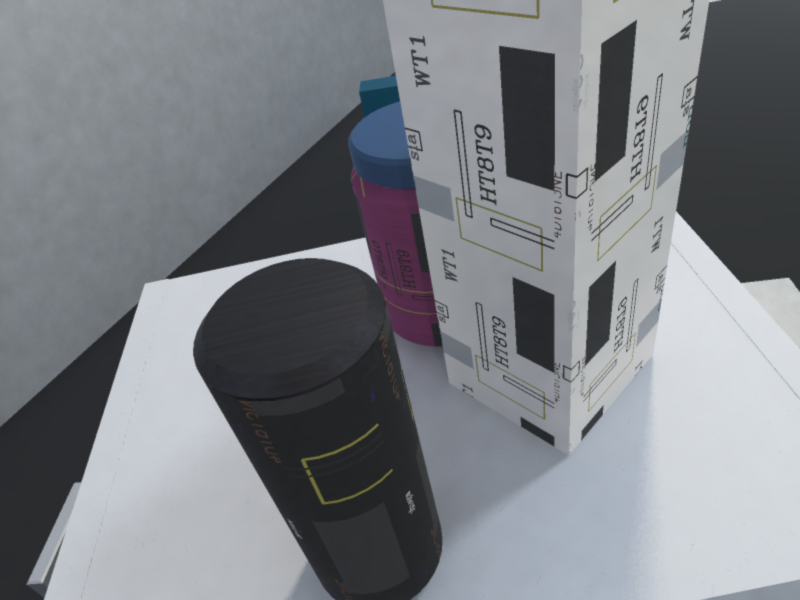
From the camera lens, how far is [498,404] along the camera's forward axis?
282mm

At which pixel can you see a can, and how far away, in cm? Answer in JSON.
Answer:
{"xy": [326, 422], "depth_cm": 15.1}

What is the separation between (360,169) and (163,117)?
282.3 cm

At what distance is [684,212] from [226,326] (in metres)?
2.840

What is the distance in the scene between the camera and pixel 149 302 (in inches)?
15.80

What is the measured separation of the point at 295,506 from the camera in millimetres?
178

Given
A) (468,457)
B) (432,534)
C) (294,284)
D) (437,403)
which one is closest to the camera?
(294,284)

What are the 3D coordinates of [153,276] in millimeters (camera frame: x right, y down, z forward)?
(-1183, -113, 2884)

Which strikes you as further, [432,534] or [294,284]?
[432,534]

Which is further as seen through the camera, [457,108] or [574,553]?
[574,553]

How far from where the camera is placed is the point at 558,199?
0.182m

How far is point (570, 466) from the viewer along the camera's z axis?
0.854 feet

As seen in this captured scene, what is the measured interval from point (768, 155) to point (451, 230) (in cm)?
323.0

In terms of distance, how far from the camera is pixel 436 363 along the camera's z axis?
0.318 m

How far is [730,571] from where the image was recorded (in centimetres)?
21.8

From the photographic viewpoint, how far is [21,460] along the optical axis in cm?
221.6

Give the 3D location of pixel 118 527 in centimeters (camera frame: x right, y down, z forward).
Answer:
(-12.9, 10.4, 27.5)

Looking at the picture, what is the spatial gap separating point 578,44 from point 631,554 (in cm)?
18.4
